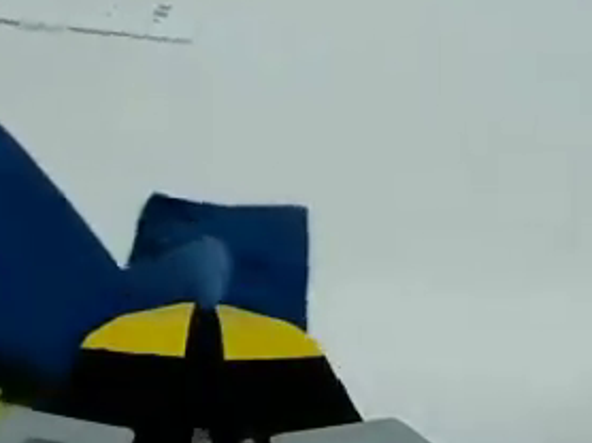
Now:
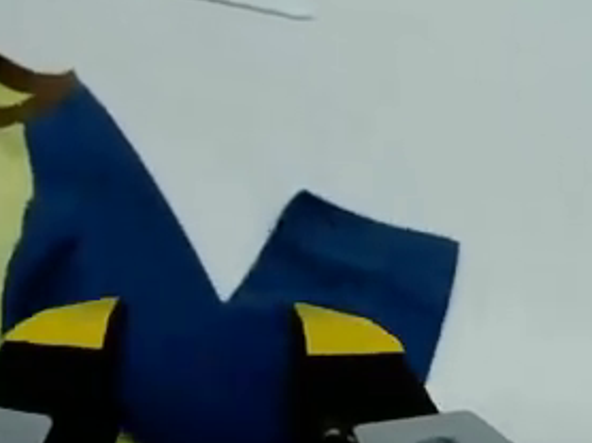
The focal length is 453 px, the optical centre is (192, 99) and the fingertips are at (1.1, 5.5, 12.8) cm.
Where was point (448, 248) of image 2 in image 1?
[296, 214]
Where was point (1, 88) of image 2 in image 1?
out of view
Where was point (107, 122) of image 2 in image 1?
[12, 144]
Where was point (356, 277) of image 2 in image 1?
[213, 257]
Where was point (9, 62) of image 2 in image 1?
out of view
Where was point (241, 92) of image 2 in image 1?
[125, 113]
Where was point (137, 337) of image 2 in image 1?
[45, 336]
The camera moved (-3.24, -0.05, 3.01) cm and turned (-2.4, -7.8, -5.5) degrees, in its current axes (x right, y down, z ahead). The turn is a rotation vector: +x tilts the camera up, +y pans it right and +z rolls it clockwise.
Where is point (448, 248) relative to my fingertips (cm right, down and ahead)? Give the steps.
In image 1: (296, 214)
Lens distortion: too large to triangulate
Depth ≈ 17.7 cm
Right of the camera ≈ 11.8 cm
Down from the camera ≈ 6.8 cm
Offset = (right, down, depth) - fingertips = (11.8, 6.8, 17.7) - (1.1, 5.5, 12.8) = (10.7, 1.3, 4.9) cm
Is that point where the fingertips would close? no
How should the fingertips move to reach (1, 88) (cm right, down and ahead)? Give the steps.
In image 1: out of view, so can't triangulate
Depth ≈ 28.2 cm
Right of the camera ≈ -12.8 cm
Down from the camera ≈ -0.8 cm
Offset = (right, down, depth) - fingertips = (-12.8, -0.8, 28.2) - (1.1, 5.5, 12.8) = (-13.9, -6.3, 15.4) cm
Is that point where the fingertips would close? no
